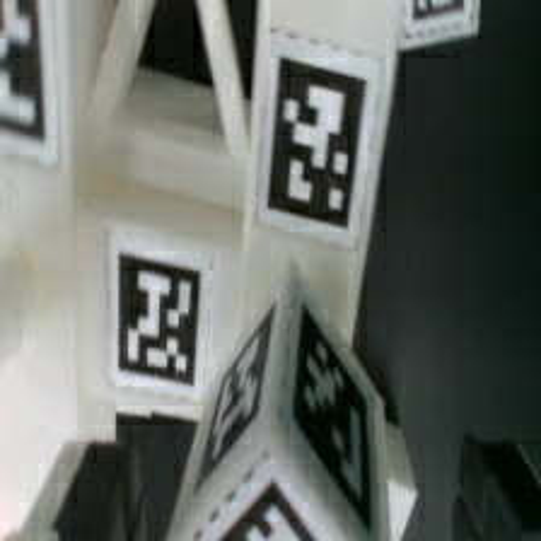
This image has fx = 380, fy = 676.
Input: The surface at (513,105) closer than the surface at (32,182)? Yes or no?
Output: no
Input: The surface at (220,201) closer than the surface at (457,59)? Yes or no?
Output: yes
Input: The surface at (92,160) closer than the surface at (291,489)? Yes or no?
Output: no
